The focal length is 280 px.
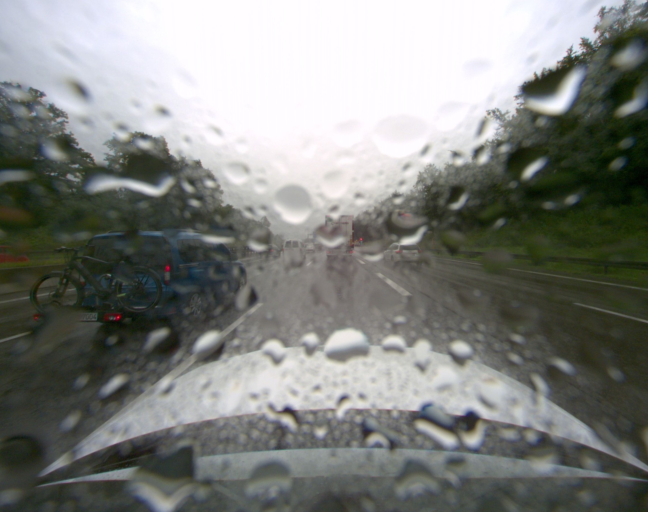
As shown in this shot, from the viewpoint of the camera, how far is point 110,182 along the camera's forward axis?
7318 centimetres

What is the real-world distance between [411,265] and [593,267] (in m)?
8.14

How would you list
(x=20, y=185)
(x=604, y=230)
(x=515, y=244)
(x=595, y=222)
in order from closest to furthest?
1. (x=604, y=230)
2. (x=595, y=222)
3. (x=515, y=244)
4. (x=20, y=185)

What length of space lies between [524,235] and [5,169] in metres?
67.7

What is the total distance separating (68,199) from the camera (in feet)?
154

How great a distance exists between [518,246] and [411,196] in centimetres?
3202

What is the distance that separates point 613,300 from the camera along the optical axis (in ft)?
22.0

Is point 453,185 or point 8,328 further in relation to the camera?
point 453,185

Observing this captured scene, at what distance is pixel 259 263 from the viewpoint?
99.3 feet

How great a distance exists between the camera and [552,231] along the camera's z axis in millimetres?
20266

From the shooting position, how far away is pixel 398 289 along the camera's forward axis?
8748mm

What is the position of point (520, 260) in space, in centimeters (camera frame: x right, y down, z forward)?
(1253, 26, 1719)

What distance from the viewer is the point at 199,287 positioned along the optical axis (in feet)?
18.7

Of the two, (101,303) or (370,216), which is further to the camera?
(370,216)

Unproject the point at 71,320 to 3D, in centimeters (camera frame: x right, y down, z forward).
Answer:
(-332, 83, 388)

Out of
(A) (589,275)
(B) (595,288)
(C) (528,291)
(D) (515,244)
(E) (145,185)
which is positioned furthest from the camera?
(E) (145,185)

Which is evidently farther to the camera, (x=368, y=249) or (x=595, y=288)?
(x=368, y=249)

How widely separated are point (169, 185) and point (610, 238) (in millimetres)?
84670

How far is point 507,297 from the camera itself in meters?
7.03

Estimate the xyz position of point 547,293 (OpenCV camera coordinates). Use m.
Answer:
(6.47, 1.05, 7.83)

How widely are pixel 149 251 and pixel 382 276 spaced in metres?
9.48

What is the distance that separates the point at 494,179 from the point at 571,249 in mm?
16028

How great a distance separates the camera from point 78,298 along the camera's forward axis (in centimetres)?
420
